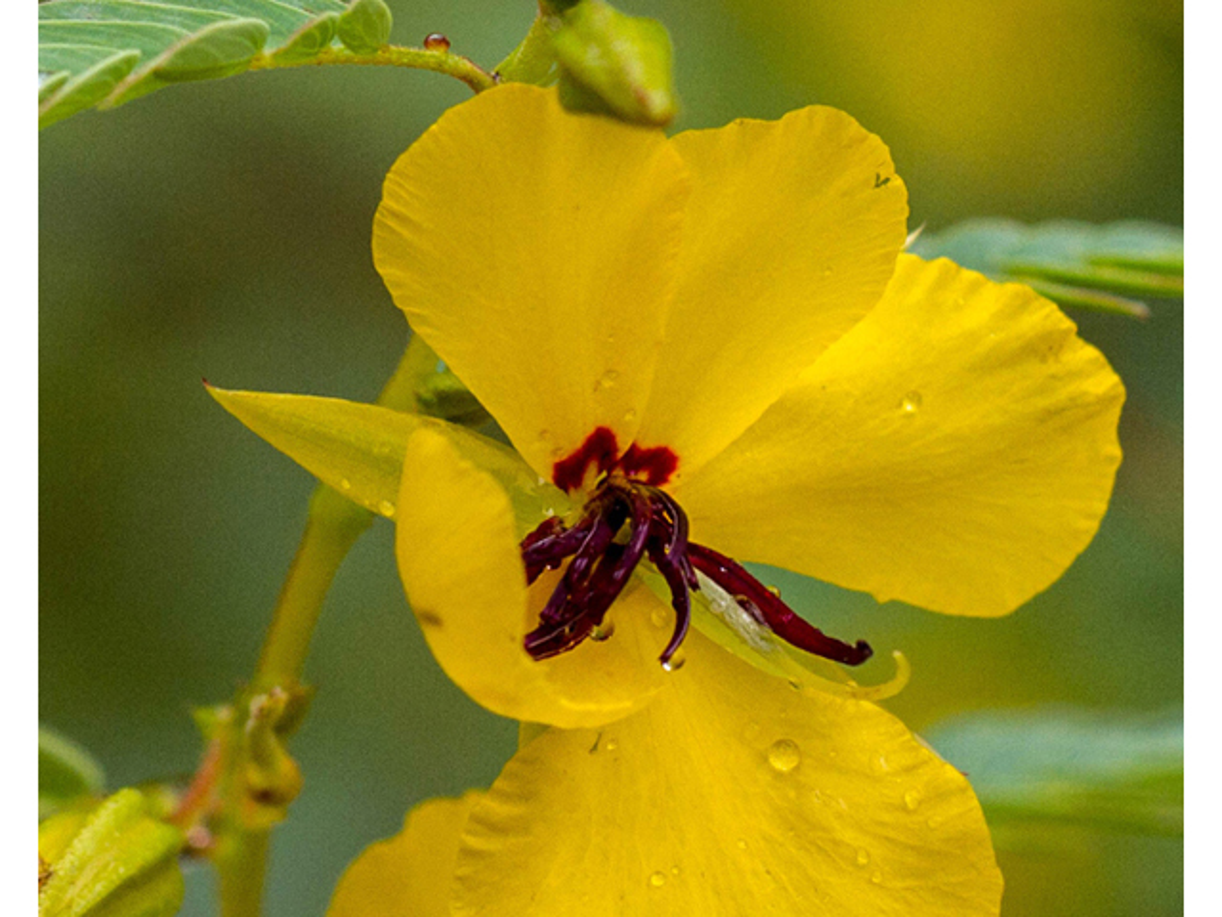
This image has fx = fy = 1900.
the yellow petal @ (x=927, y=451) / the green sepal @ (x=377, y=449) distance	2 cm
